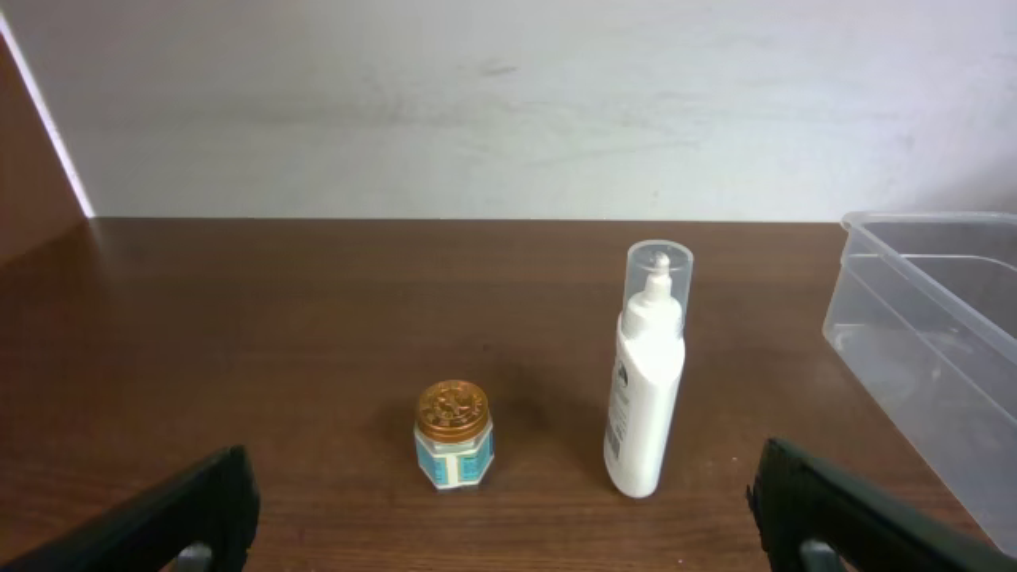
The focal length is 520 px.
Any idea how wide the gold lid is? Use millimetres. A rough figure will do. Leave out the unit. 38
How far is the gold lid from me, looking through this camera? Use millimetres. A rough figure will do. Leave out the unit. 274
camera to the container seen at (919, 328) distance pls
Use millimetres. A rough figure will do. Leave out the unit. 311
